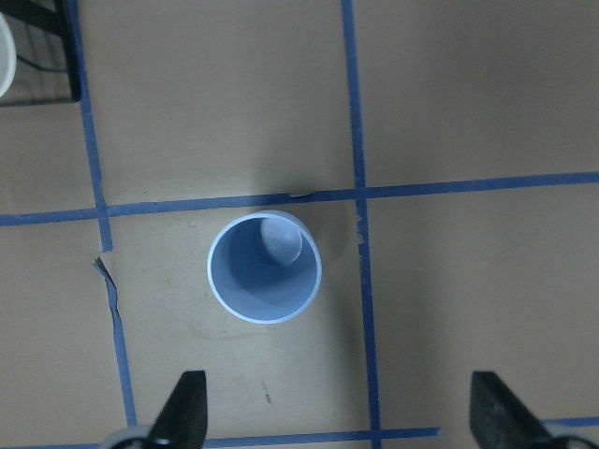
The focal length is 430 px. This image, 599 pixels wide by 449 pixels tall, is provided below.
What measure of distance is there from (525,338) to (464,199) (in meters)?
0.147

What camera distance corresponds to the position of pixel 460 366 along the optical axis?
1.374 feet

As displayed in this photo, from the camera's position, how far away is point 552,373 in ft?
1.370

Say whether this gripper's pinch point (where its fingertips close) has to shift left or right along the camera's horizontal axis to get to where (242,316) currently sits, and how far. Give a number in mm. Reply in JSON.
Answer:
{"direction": "left", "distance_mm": 55}

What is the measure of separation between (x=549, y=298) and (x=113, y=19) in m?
0.472

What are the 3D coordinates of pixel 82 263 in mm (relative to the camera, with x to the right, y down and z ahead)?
(-209, 35, 413)

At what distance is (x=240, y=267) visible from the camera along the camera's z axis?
36.8 cm

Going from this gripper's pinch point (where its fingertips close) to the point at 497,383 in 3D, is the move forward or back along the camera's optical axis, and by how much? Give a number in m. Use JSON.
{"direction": "back", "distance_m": 0.027}

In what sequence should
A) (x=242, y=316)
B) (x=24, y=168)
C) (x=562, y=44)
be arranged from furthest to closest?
(x=24, y=168)
(x=562, y=44)
(x=242, y=316)

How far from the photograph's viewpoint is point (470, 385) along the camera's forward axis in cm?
42.2

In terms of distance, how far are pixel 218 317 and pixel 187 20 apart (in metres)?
0.272

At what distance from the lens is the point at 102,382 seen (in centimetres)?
43.0

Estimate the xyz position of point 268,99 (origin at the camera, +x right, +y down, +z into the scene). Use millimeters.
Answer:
(-30, -113, 388)

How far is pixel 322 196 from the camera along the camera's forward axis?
39.9cm

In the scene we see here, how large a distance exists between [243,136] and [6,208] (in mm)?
235

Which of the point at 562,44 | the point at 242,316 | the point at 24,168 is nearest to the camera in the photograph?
the point at 242,316

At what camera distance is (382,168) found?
39.4 cm

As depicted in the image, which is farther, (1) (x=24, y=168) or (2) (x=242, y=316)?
(1) (x=24, y=168)

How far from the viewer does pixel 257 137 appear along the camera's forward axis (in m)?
0.393

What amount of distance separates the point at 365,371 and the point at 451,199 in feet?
0.603

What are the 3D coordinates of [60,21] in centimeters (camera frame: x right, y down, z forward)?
(-21.0, -17.8, 37.5)

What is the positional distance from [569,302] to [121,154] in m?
0.439

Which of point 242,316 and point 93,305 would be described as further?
point 93,305

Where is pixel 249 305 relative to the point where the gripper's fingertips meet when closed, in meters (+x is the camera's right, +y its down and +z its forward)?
(-0.052, 0.003, 0.169)

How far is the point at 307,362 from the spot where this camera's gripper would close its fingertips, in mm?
273

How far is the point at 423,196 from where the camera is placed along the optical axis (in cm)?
39.7
